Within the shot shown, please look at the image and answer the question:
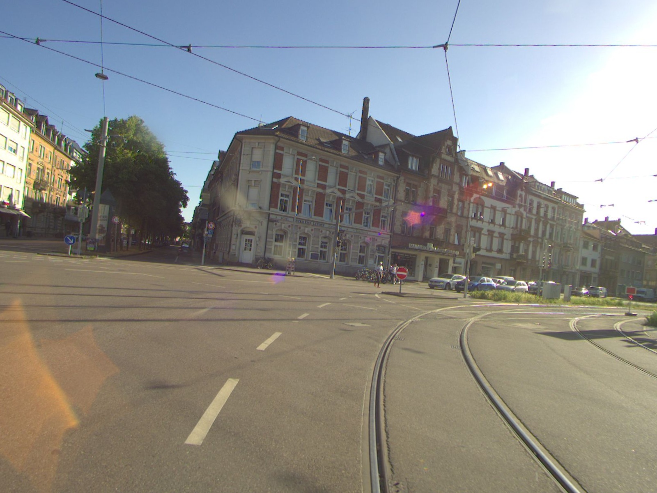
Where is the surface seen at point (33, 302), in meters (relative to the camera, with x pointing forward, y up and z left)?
(7.63, -1.02, 5.56)

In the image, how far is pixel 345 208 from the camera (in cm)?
4062

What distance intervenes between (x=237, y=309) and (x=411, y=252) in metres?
38.9

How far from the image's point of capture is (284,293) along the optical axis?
14.7 meters

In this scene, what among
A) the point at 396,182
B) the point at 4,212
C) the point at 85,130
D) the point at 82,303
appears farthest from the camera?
the point at 4,212

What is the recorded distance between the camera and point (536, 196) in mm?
63102

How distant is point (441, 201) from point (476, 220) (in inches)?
336

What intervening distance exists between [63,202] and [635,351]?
8907cm

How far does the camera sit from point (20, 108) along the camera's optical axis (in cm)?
5576

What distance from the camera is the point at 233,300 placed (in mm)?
11071

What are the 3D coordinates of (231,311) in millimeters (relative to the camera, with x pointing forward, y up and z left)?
(9197, -1418, 2206)

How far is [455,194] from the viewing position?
50.1 metres

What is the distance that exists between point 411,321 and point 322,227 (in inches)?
1118

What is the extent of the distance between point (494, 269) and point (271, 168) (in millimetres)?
36932

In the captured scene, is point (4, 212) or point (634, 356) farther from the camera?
point (4, 212)

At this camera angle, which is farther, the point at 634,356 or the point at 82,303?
the point at 634,356

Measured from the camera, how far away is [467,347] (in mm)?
7922

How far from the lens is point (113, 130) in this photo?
3897 centimetres

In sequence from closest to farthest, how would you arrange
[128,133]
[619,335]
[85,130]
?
[619,335] → [85,130] → [128,133]

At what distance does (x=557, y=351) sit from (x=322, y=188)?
3166 centimetres

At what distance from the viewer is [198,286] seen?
13610 millimetres

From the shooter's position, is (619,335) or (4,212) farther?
(4,212)

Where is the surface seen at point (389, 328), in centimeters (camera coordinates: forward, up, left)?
(928, -181, -141)
